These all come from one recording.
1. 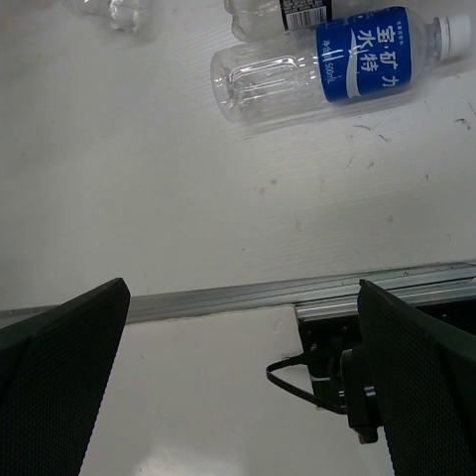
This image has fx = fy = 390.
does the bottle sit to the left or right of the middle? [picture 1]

right

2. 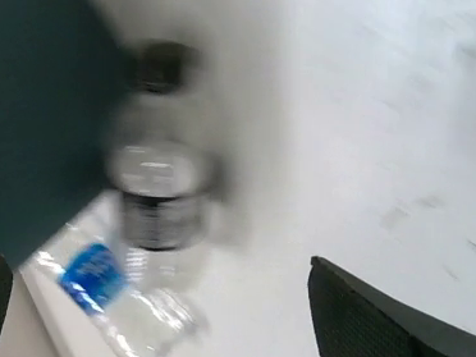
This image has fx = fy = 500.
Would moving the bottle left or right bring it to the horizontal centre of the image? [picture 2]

right

